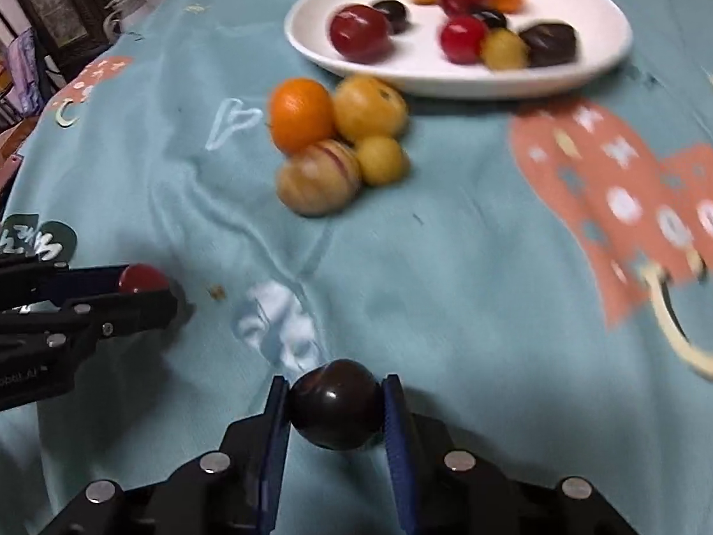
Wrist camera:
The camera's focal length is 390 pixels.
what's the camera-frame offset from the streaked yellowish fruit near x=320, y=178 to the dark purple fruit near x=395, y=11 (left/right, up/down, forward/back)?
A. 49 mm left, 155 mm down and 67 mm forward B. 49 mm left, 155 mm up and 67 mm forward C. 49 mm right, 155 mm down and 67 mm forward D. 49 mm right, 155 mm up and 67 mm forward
D

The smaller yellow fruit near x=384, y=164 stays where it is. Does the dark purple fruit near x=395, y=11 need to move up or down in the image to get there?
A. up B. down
B

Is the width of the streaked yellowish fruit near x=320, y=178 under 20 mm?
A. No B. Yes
A

